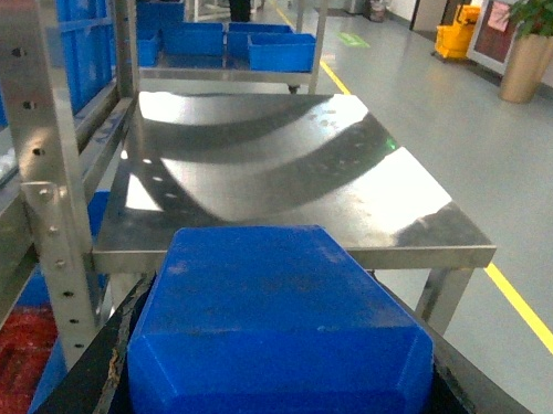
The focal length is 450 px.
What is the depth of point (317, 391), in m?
0.063
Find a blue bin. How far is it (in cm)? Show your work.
Location: (270, 348)
Edge pixels: (132, 340), (430, 340)
Size in the image = 430 - 132 = 298 px
True size ≈ 4.4 cm
Distance from the camera = focal length × true size / size in the image = 450 × 4.4 / 298 = 6.6 cm
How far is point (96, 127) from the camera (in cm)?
84.8
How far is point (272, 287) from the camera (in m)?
0.077
